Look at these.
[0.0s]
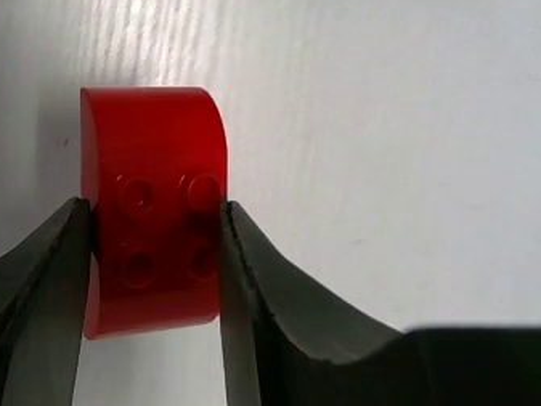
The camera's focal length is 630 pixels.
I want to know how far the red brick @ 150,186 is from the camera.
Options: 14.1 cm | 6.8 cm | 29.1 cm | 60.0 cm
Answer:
14.1 cm
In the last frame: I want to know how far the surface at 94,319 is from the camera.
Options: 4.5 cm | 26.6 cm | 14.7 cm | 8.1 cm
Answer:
14.7 cm
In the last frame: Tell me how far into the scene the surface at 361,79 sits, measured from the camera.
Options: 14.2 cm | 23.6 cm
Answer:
23.6 cm
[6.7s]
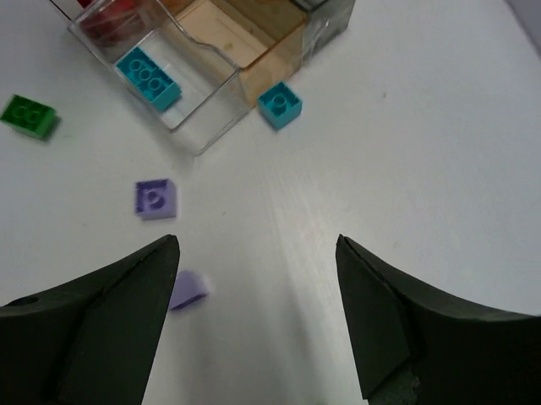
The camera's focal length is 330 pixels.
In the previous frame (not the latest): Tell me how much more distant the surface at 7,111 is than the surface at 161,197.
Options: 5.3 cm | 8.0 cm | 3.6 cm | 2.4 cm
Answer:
5.3 cm
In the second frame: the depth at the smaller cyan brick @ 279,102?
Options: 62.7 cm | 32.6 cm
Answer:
32.6 cm
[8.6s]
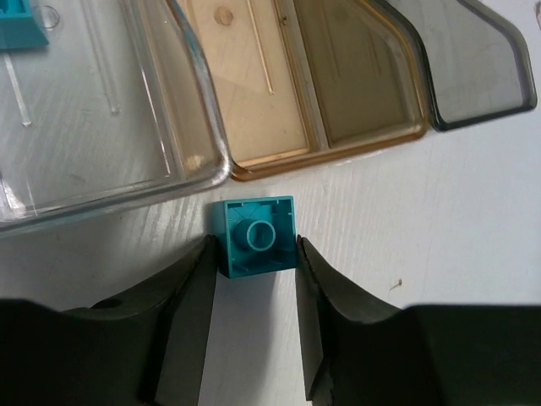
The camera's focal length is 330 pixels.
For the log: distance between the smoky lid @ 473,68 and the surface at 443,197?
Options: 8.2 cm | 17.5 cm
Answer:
8.2 cm
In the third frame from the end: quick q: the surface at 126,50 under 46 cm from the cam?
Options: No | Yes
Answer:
Yes
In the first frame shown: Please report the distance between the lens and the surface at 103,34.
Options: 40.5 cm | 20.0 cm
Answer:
20.0 cm
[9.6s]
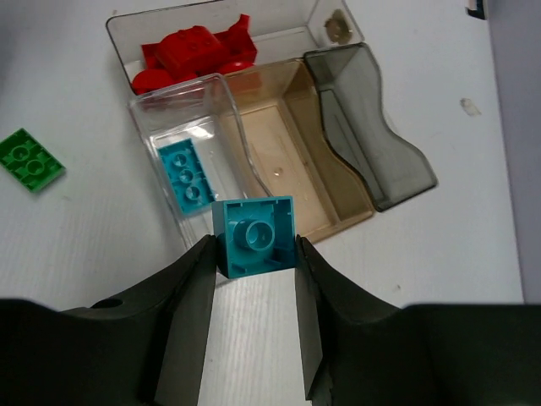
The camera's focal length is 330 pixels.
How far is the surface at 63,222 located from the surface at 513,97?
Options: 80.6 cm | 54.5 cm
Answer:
54.5 cm
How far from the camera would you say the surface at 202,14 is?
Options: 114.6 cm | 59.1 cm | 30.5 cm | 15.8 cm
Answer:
30.5 cm
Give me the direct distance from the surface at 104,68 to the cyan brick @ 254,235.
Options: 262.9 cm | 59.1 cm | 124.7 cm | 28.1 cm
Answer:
28.1 cm
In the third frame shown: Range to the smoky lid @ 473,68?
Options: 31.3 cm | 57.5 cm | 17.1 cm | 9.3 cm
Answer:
17.1 cm
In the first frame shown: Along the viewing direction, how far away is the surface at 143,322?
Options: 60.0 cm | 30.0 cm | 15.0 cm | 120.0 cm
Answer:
15.0 cm
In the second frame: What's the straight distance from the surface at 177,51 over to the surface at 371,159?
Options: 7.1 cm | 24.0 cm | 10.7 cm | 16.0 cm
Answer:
24.0 cm
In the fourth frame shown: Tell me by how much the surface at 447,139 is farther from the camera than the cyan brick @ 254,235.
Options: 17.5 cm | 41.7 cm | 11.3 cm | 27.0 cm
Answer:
27.0 cm
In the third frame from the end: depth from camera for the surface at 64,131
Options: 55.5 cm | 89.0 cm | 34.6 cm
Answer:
34.6 cm
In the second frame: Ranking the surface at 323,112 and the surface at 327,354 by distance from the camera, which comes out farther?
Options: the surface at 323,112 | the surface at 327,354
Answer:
the surface at 323,112
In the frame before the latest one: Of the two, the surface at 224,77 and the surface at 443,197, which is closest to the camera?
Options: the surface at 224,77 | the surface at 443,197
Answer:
the surface at 224,77
